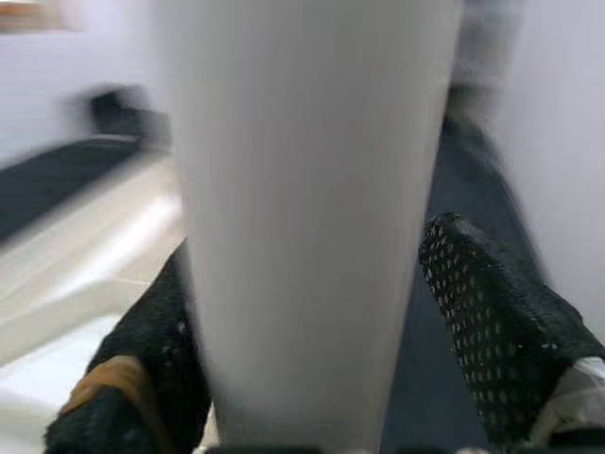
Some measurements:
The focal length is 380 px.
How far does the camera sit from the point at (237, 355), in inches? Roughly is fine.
about 2 in
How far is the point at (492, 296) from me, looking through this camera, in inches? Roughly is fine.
about 3 in
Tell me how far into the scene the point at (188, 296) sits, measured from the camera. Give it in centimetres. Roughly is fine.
about 6 cm
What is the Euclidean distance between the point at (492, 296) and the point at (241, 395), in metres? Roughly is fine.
about 0.05 m
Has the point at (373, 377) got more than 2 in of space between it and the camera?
yes
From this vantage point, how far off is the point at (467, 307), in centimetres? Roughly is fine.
about 7 cm
